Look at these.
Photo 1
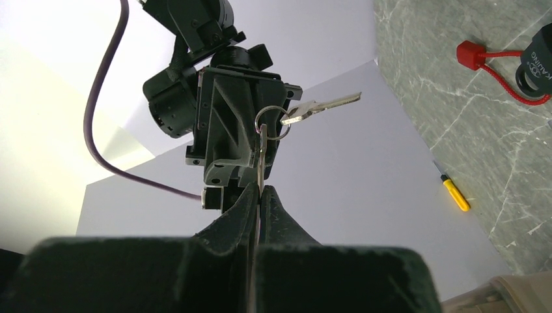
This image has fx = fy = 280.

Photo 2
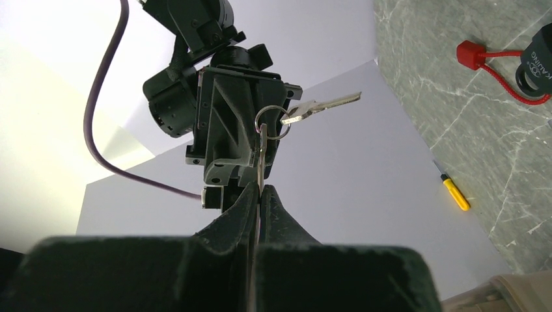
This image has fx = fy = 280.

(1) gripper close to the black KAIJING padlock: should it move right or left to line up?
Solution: right
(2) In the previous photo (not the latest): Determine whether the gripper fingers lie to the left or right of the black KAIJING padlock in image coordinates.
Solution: left
